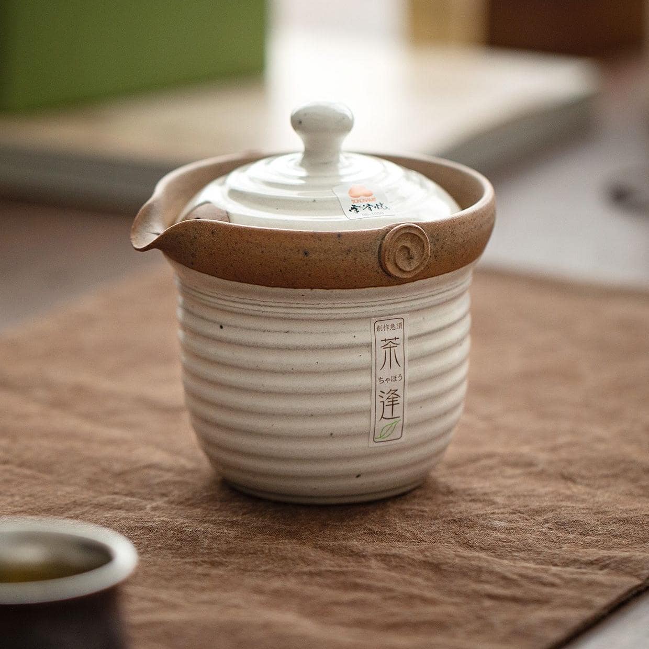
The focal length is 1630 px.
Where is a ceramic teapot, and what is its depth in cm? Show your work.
Position in the image: (322, 310)
Edges: (306, 105), (335, 502)
Apparent size = sqrt((335 - 306)**2 + (502 - 105)**2) = 398 px
True size ~ 11.3 cm
Distance = focal length * true size / apparent size = 1630 * 11.3 / 398 = 46.3 cm
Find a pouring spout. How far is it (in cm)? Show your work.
Position in the image: (176, 200)
Edges: (132, 243), (260, 154)
Apparent size = sqrt((260 - 132)**2 + (243 - 154)**2) = 156 px
True size ~ 4.7 cm
Distance = focal length * true size / apparent size = 1630 * 4.7 / 156 = 49.1 cm
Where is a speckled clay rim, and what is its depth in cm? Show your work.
Position in the image: (315, 247)
Edges: (130, 237), (489, 234)
Apparent size = sqrt((489 - 130)**2 + (237 - 234)**2) = 359 px
True size ~ 9.9 cm
Distance = focal length * true size / apparent size = 1630 * 9.9 / 359 = 44.9 cm
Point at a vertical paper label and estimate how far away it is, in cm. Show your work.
Position in the image: (389, 379)
Edges: (386, 443), (392, 316)
Apparent size = sqrt((392 - 386)**2 + (443 - 316)**2) = 127 px
True size ~ 3.6 cm
Distance = focal length * true size / apparent size = 1630 * 3.6 / 127 = 46.2 cm
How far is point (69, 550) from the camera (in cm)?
40.7
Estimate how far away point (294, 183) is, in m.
0.47
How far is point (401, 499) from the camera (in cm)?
49.4
